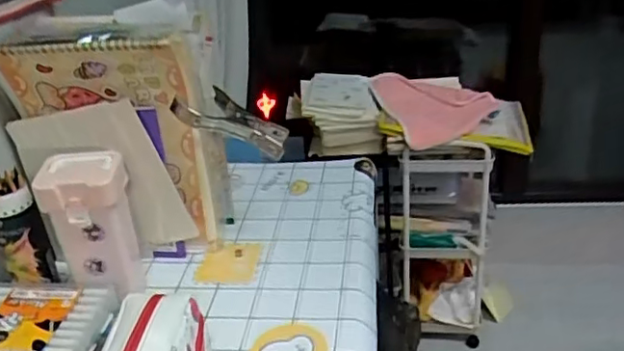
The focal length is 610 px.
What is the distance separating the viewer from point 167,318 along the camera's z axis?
0.546m

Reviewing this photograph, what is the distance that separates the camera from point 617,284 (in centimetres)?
185.7

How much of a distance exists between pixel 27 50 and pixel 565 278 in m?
1.691

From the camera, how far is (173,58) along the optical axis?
2.107ft

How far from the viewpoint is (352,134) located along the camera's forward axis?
1453 mm

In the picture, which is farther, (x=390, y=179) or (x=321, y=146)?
(x=390, y=179)

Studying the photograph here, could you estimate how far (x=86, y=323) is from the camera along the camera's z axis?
62.0 cm

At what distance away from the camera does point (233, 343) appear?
67.0 cm

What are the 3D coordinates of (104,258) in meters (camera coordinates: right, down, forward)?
(-0.225, 0.090, 0.661)

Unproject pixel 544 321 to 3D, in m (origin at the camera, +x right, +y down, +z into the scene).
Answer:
(0.668, 0.419, 1.752)

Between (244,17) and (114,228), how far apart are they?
104.9 centimetres

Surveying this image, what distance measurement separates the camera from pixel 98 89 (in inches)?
26.78

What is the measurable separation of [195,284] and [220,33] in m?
1.023

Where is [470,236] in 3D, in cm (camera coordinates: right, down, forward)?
(41.0, 15.8, 158.0)

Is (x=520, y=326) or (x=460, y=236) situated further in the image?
(x=520, y=326)

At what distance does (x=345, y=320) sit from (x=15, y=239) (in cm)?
36.3

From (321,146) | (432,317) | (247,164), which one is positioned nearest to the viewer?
(247,164)

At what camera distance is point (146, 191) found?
734 mm

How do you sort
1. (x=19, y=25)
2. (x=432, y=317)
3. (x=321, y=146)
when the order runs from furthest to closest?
(x=432, y=317), (x=321, y=146), (x=19, y=25)

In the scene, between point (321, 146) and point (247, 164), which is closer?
point (247, 164)

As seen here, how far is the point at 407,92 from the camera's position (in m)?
1.552

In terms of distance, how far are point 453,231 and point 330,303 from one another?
3.139ft

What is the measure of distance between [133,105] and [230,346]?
0.290m
